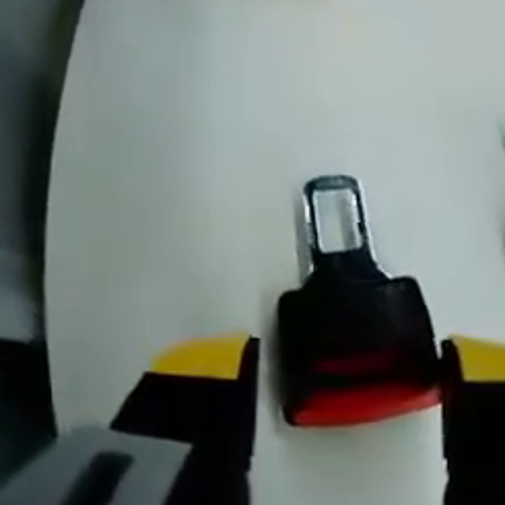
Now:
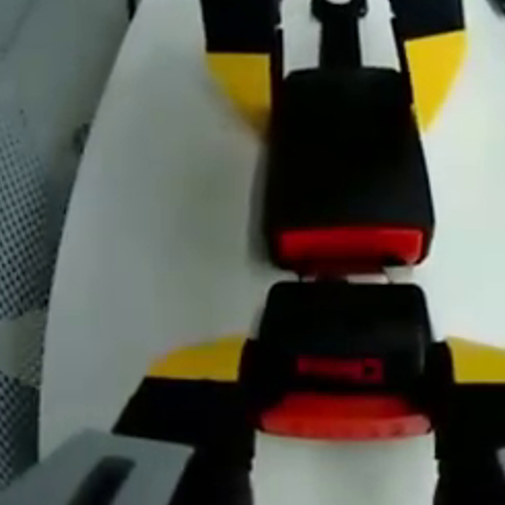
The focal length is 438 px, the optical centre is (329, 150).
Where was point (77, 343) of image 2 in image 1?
[98, 47]
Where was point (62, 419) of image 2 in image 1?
[84, 93]
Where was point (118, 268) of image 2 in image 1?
[128, 5]
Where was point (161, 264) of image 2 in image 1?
out of view
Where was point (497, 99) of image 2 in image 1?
out of view
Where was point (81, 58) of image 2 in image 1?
out of view
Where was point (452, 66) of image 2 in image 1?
out of view
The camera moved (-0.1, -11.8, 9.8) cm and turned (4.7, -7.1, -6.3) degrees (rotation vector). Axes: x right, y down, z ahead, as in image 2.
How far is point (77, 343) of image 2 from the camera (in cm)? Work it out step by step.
Match in image 1: (98, 47)
Lens distortion: too large to triangulate
Estimated depth ~ 12.6 cm
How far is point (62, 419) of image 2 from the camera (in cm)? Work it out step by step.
Match in image 1: (84, 93)
Lens distortion: too large to triangulate
Estimated depth ~ 11.0 cm
